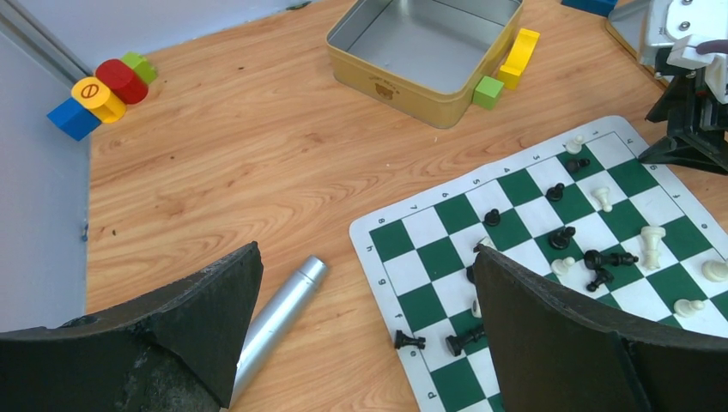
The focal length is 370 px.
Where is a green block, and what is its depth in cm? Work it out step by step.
Location: (488, 89)
Endpoints: (482, 107), (493, 78)
Size in the image = √((493 − 482)² + (107 − 78)²) = 31 px
Physical size ≈ 3.4 cm
Distance = focal length × physical size / size in the image = 370 × 3.4 / 31 = 40.6 cm
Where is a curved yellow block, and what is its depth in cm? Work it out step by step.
Location: (92, 93)
Endpoints: (79, 82), (119, 118)
Size in the image = √((119 − 79)² + (118 − 82)²) = 54 px
Physical size ≈ 6.7 cm
Distance = focal length × physical size / size in the image = 370 × 6.7 / 54 = 45.9 cm
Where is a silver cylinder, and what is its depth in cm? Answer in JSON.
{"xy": [271, 324], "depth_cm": 33.7}
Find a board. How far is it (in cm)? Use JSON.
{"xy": [415, 238], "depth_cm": 38.5}
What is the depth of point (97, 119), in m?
0.490
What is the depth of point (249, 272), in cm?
13.4
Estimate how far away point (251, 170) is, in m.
0.442
